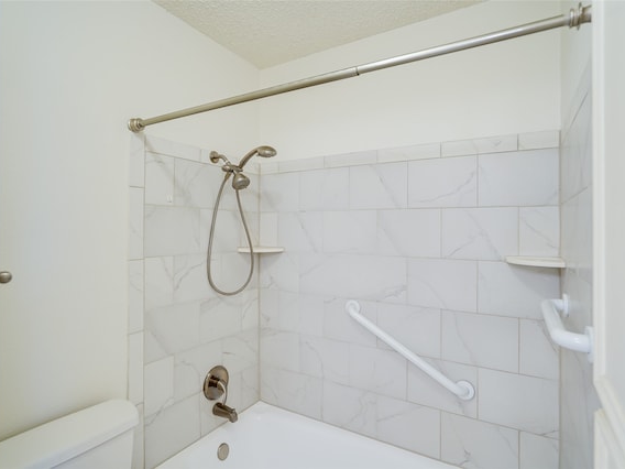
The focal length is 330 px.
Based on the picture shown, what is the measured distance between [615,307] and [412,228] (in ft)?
3.56

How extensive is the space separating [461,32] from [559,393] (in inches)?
58.8

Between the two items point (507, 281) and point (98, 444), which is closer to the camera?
point (98, 444)

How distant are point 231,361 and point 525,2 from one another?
2.05m

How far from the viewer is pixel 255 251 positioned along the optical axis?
1682 mm

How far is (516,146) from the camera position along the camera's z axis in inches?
50.4

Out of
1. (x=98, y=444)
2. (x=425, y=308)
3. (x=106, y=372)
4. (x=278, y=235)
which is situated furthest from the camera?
(x=278, y=235)

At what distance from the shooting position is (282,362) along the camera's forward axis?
1802mm

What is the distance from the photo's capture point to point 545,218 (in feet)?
4.04

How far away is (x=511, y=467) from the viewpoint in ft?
4.19

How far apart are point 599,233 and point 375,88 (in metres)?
1.35

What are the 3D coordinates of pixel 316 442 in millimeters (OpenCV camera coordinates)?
(17, 1012, 1588)

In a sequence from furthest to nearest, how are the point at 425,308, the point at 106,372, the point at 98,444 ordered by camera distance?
the point at 425,308, the point at 106,372, the point at 98,444

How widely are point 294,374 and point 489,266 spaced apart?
3.67 ft

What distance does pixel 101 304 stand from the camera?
1.15 m

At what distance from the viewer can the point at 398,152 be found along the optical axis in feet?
4.95

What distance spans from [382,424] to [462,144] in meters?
1.31

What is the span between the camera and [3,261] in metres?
0.91

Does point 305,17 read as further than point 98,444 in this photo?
Yes

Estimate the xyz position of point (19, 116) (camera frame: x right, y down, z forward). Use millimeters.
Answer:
(-876, -353, 952)

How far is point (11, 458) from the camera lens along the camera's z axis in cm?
82

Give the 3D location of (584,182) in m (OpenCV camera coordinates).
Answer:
(0.62, -0.12, 0.76)

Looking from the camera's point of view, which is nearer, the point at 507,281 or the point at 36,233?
the point at 36,233
